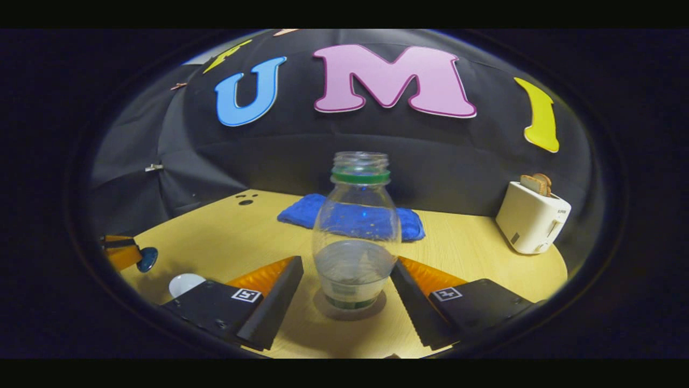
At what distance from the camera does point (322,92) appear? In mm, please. 378 millimetres.
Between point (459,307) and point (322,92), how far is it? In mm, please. 536 millimetres.
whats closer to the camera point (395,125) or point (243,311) Point (243,311).
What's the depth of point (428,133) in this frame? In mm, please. 369 millimetres.
